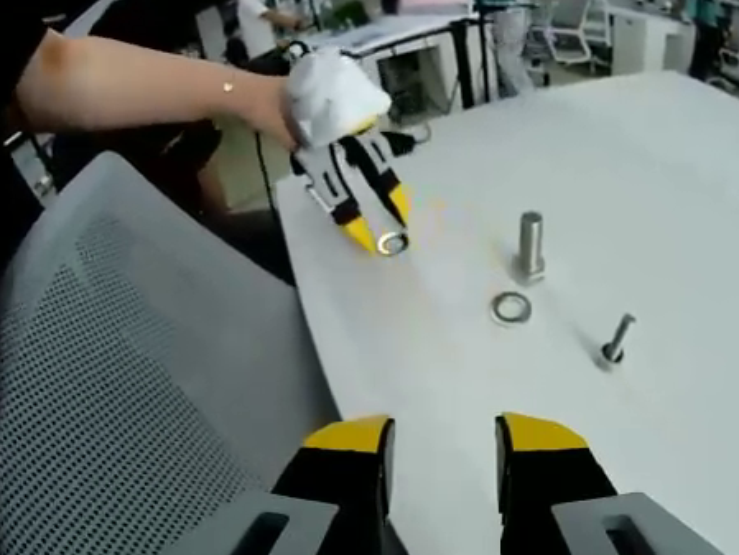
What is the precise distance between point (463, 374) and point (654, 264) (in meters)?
0.22

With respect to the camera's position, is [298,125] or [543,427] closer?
[543,427]

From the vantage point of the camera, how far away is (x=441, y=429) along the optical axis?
22.9cm

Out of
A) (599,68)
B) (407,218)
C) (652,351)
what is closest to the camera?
(652,351)

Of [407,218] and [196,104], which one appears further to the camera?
[407,218]

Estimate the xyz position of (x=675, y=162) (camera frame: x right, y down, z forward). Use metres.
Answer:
(0.446, -0.172, 0.347)

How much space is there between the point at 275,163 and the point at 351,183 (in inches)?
95.25

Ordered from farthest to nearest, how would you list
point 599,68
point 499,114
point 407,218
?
point 599,68
point 499,114
point 407,218

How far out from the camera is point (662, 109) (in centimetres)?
46.7

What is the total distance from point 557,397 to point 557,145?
390 millimetres

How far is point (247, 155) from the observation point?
2989 millimetres

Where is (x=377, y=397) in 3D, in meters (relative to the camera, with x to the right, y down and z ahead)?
(0.004, 0.094, 0.261)

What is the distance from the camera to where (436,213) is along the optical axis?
0.40 metres

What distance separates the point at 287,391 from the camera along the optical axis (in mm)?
278

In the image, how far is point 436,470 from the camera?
0.21 metres

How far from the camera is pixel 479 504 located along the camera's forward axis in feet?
0.60

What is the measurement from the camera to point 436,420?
9.23 inches

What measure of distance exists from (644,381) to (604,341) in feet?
0.16

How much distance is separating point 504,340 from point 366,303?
0.13m

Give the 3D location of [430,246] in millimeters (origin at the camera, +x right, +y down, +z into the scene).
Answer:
(64, -33, 360)

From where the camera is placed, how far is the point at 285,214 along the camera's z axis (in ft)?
1.60

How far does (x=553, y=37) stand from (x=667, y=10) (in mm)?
2806

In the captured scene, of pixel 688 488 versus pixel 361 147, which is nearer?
pixel 688 488
